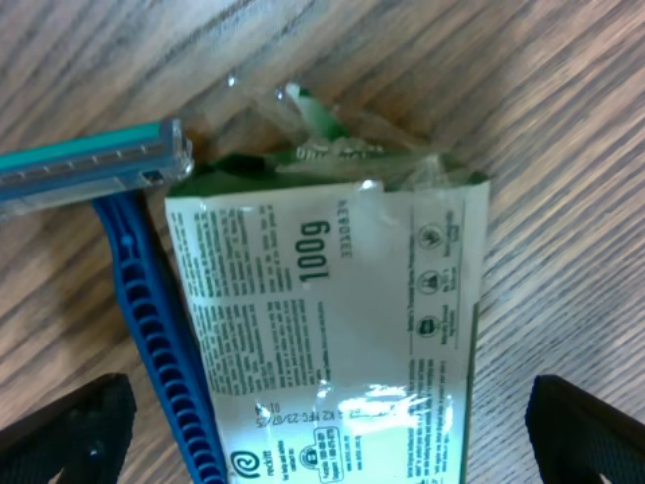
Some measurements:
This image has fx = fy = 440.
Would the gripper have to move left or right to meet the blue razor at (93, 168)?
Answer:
Left, I think.
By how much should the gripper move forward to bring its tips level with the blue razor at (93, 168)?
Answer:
About 0.005 m.
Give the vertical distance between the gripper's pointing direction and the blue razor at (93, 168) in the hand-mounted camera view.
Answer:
Offset is 0.050 m up.
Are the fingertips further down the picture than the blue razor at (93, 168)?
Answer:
Yes.
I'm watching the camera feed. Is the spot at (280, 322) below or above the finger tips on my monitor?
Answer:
The spot at (280, 322) appears above the finger tips in the photo.
